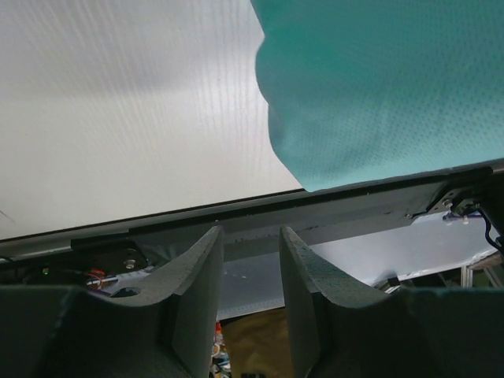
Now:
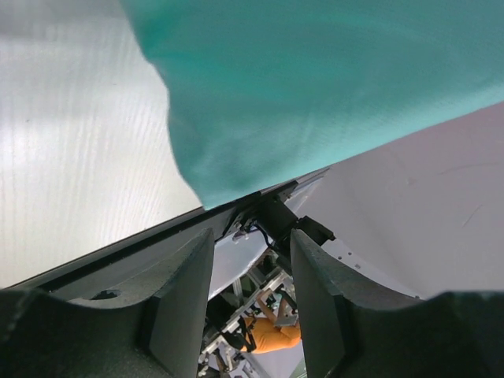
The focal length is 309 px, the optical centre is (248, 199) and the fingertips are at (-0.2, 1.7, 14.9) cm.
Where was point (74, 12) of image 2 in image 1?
out of view
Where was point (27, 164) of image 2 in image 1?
[222, 113]
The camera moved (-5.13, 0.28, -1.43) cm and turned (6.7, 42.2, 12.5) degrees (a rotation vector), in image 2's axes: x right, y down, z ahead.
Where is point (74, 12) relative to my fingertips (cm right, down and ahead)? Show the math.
Match in image 1: out of view, so can't triangulate
Estimated depth ≈ 13.0 cm
Right of the camera ≈ -7.4 cm
Down from the camera ≈ -8.1 cm
From the fingertips = (right, down, depth) - fingertips = (-7.4, -8.1, 13.0) - (-0.2, 1.7, 14.9) = (-7.2, -9.8, -1.9) cm
Would the fingertips close on that exact spot? no
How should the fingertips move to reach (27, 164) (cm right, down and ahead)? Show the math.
Match in image 1: (222, 113)
Lens distortion: small
Corrected for the turn = (222, 113) rotated by (-6.7, -42.2, -12.5) degrees = (-103, 165)
Parallax in x = -103 - 27 = -130 px
Pixels from centre = -103 - 248 = -351 px
Depth = (focal length × move right - pixels from centre × move ahead) / parallax = (309 × (-5.13) - (-351) × (-1.43)) / (-130) = (-1585.17 - 501.93) / (-130) = -2087.1 / (-130) = 16.1 cm
Right of the camera = (x - centre x) × depth / focal length = (27 - 248) × 16.1 / 309 = -11.5 cm
Down from the camera = (y - centre y) × depth / focal length = (164 - 199) × 16.1 / 309 = -1.8 cm
From the fingertips = (right, down, depth) - fingertips = (-11.5, -1.8, 16.1) - (-0.2, 1.7, 14.9) = (-11.3, -3.5, 1.2) cm
Would the fingertips close on that exact spot? no
